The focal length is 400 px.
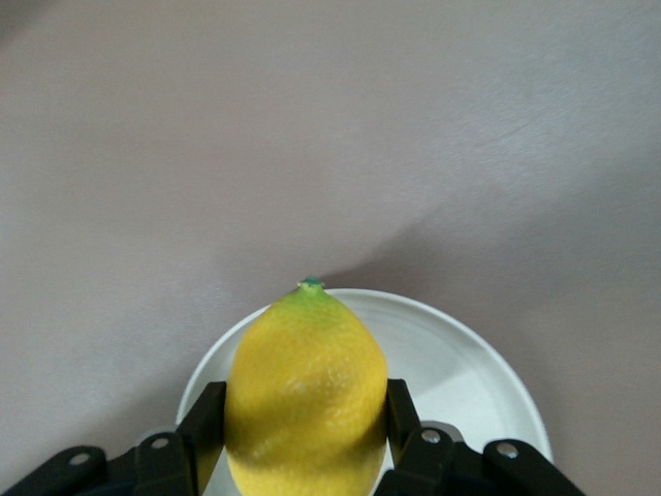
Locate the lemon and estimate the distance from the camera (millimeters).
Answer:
(306, 398), 120 millimeters

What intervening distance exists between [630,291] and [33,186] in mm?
346

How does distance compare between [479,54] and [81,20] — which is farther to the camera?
[81,20]

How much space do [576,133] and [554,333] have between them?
0.103 meters

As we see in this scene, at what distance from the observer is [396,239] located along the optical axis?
217 mm

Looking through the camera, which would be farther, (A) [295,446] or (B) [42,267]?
(B) [42,267]

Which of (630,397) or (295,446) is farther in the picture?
(630,397)

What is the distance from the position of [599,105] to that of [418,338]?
149 millimetres

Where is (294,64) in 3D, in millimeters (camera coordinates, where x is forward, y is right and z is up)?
(217, -21, 101)

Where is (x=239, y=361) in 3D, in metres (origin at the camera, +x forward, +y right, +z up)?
(0.136, -0.032, -0.038)

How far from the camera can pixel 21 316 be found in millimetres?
253

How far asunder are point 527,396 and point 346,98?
182 mm

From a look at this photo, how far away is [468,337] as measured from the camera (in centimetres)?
20.8

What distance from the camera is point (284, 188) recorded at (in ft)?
0.733

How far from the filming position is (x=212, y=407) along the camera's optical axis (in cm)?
13.5

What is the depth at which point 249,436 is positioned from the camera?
0.405 ft

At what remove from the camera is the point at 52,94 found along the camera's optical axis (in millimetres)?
238

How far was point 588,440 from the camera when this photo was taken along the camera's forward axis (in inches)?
8.30
